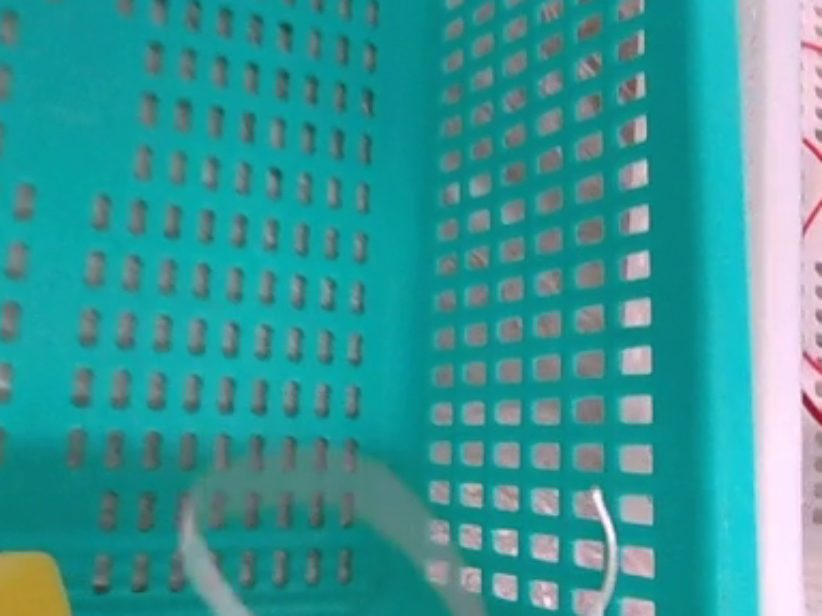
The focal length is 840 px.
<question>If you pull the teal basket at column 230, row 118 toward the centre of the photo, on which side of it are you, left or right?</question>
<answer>right</answer>
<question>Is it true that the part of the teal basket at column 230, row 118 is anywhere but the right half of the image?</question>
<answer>yes</answer>
